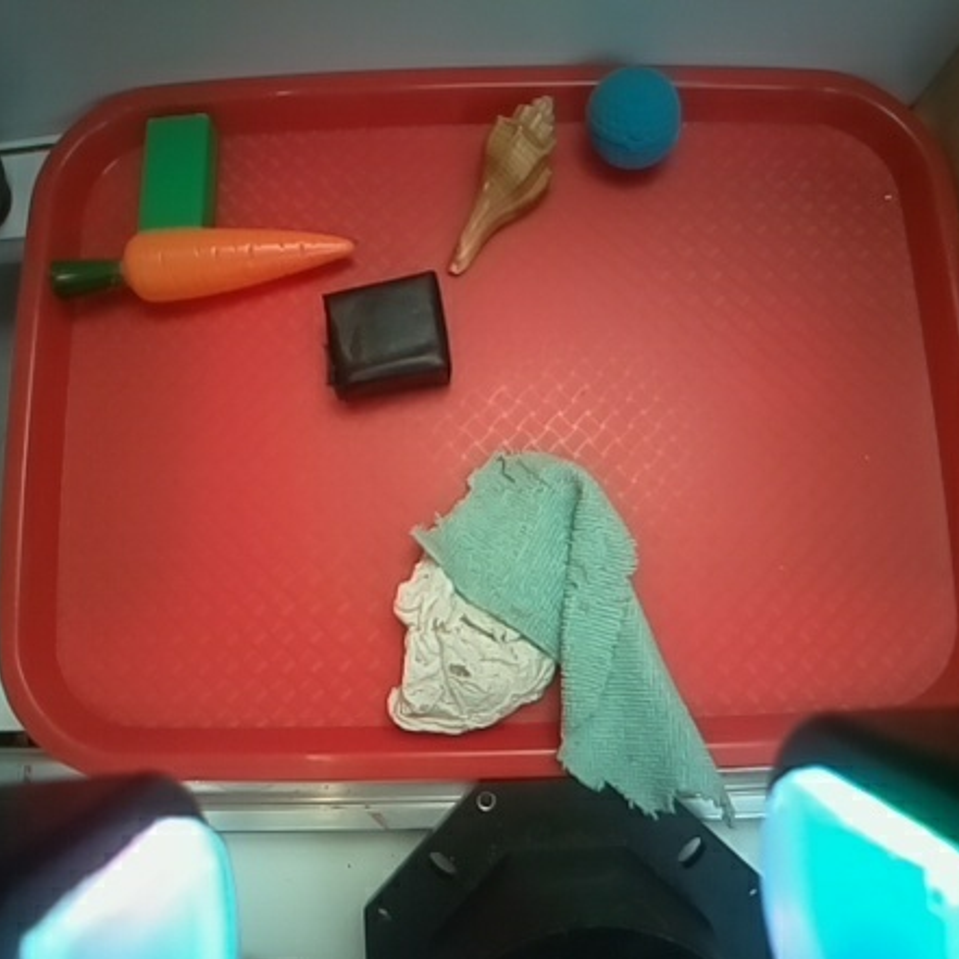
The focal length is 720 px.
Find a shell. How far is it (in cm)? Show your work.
Location: (505, 179)
Edge pixels: (481, 179), (540, 196)
Apparent size = sqrt((540 - 481)**2 + (196 - 179)**2) = 61 px
Physical size ~ 2.5 cm
Distance = focal length * physical size / apparent size = 720 * 2.5 / 61 = 29.5 cm
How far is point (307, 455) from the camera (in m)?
0.286
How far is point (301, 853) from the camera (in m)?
0.272
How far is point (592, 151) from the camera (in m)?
0.309
